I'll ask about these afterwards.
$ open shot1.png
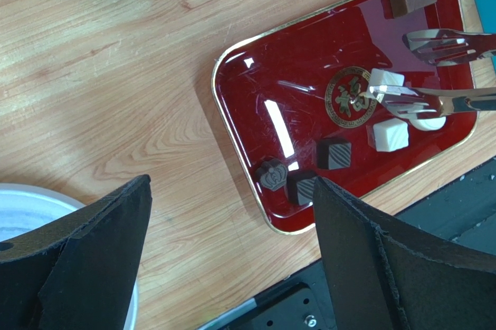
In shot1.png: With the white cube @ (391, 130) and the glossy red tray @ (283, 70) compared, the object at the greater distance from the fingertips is the white cube.
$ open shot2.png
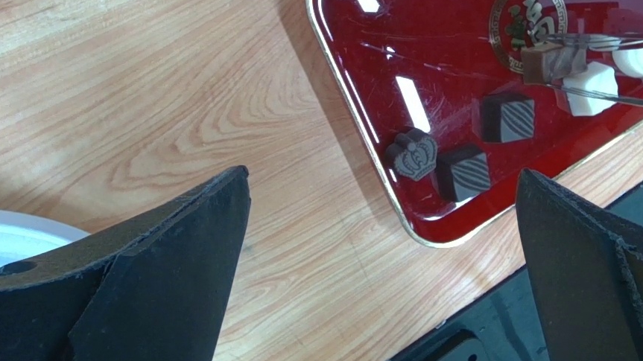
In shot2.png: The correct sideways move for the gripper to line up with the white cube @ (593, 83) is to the right.
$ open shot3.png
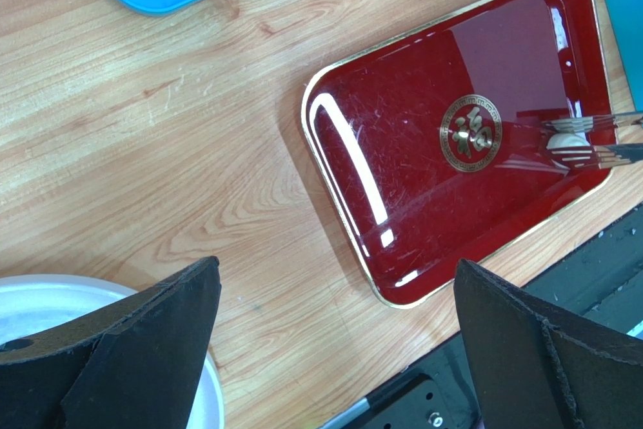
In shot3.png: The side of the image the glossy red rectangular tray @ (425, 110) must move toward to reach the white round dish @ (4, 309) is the left.
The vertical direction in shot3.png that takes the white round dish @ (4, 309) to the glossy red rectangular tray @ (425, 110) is up.
